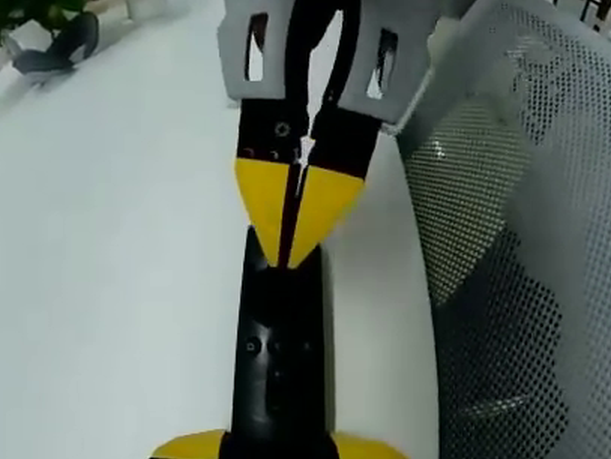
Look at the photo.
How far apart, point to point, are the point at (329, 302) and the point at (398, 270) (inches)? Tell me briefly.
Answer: Straight line: 1.7 inches.
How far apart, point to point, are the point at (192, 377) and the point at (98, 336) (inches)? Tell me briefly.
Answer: Straight line: 2.4 inches.
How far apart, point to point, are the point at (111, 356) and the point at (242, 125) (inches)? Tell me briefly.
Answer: Straight line: 5.2 inches.
